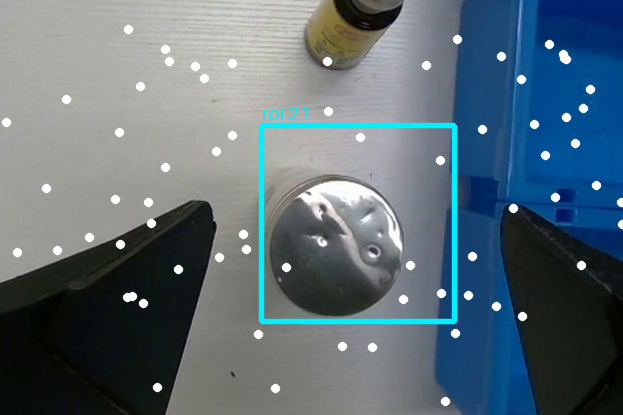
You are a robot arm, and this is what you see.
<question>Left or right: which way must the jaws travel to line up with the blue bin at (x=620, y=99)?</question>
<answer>right</answer>
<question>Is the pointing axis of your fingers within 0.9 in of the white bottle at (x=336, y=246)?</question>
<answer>no</answer>
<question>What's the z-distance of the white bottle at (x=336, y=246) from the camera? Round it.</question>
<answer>8 in</answer>
